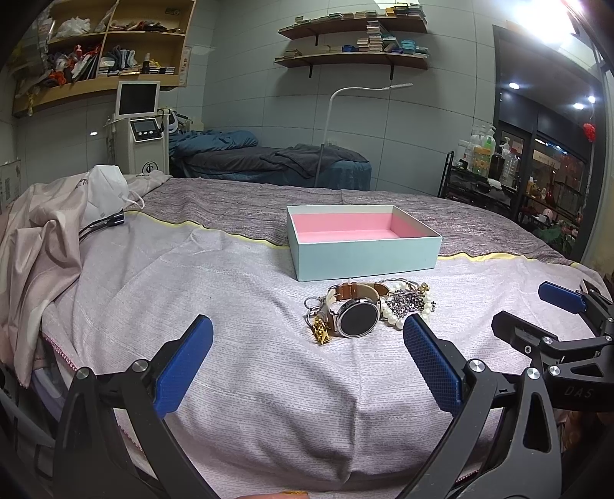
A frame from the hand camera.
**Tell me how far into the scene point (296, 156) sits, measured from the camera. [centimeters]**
109.8 centimeters

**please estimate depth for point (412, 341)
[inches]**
3.8 inches

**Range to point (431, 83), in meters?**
1.103 meters

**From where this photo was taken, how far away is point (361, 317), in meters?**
0.195 meters

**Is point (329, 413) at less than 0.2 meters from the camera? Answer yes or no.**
Yes

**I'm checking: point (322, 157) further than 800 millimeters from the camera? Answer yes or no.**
Yes

